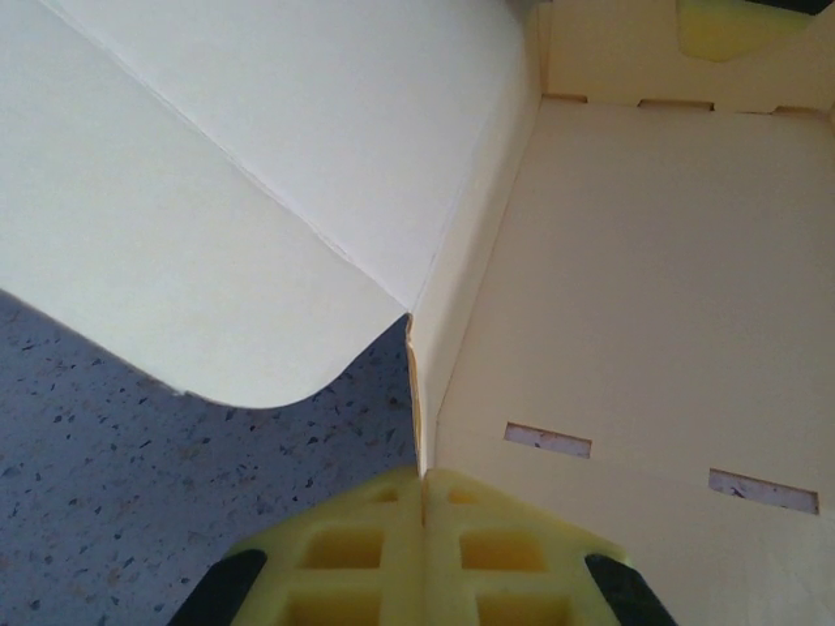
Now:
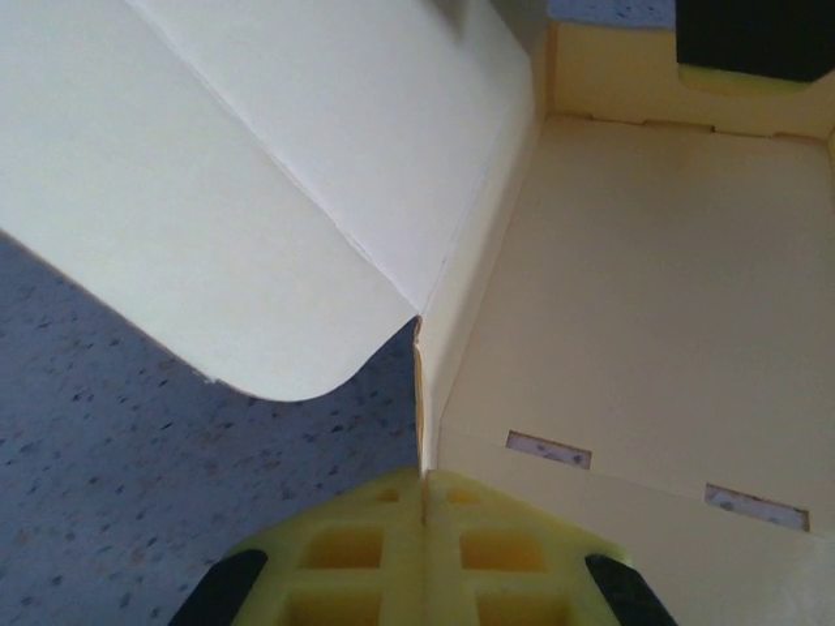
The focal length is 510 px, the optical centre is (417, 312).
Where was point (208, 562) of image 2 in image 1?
[183, 580]
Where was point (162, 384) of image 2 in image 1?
[142, 401]
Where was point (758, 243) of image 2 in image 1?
[742, 230]
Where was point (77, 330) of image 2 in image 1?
[60, 351]
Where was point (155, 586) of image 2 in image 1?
[131, 607]
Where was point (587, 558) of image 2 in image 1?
on the gripper
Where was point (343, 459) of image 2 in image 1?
[319, 471]
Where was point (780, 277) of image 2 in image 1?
[765, 264]
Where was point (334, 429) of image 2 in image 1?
[310, 441]
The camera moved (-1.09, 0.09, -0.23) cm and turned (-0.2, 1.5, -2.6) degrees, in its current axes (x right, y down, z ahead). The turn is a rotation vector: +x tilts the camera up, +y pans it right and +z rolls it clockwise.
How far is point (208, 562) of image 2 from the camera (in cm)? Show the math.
Same point in image 1: (183, 580)
Lens distortion: small
With the camera's turn undone = (183, 580) rotated by (0.2, -1.5, 2.6) degrees = (155, 570)
Shift in x = 155 - 208 = -53 px
Pixels from centre = 155 - 417 = -262 px
Depth = (focal length * move right - pixels from centre * move ahead) / shift = (510 * (-1.09) - (-262) * (-0.23)) / (-53) = (-555.9 - 60.26) / (-53) = -616.16 / (-53) = 11.6 cm
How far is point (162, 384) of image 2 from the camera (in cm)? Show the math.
Same point in image 1: (142, 401)
Lens distortion: small
With the camera's turn undone = (142, 401) rotated by (0.2, -1.5, 2.6) degrees = (121, 387)
Shift in x = 121 - 162 = -41 px
Pixels from centre = 121 - 417 = -296 px
Depth = (focal length * move right - pixels from centre * move ahead) / shift = (510 * (-1.09) - (-296) * (-0.23)) / (-41) = (-555.9 - 68.08) / (-41) = -623.98 / (-41) = 15.2 cm
